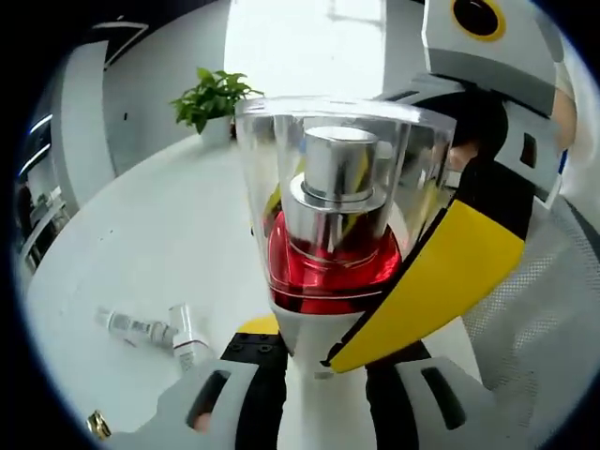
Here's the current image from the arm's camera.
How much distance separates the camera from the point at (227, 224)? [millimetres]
278mm
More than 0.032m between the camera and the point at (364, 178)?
yes
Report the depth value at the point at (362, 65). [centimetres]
153.1cm
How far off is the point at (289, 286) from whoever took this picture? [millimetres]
62mm
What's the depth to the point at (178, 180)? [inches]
16.9in
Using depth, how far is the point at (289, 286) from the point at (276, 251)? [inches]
0.5in
